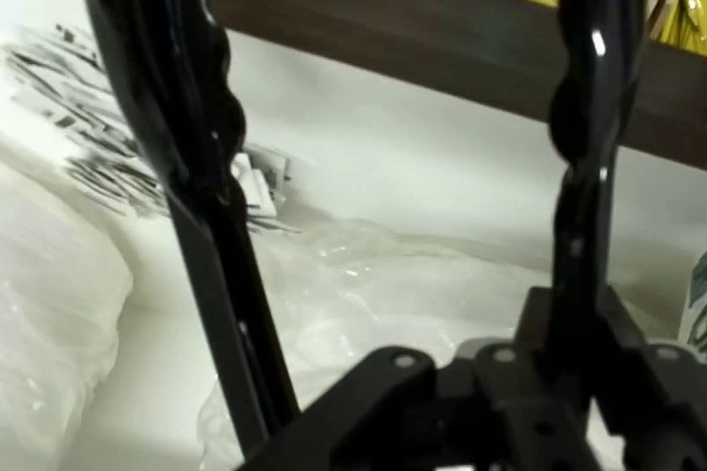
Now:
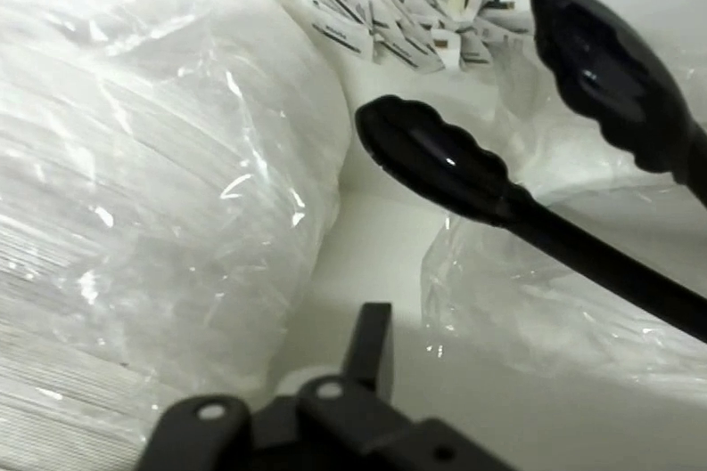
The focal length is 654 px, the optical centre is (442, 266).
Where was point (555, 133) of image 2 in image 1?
[313, 316]
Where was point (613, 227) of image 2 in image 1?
hidden
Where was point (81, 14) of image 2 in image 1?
out of view
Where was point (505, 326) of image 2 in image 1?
hidden
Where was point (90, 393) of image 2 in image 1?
out of view
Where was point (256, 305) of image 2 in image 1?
out of view
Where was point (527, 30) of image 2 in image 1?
[277, 226]
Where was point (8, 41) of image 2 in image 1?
out of view
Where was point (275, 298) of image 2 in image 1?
out of view
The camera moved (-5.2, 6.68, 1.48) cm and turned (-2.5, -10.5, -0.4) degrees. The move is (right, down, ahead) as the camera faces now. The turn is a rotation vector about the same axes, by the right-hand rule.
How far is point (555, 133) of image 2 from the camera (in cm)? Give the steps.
Match in image 1: (313, 316)
Lens distortion: small
Corrected for the turn = (313, 316) rotated by (2.5, 10.5, 0.4) degrees = (434, 286)
Shift in y = 286 - 133 = 153 px
Pixels from centre = 286 - 266 = 20 px
Depth = (focal length * move down - pixels from centre * move ahead) / shift = (654 * 6.68 - 20 * 1.48) / 153 = (4368.72 - 29.6) / 153 = 4339.12 / 153 = 28.4 cm
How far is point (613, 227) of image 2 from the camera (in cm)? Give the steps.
Match in image 1: hidden, so can't triangulate
Estimated depth ≈ 30.4 cm
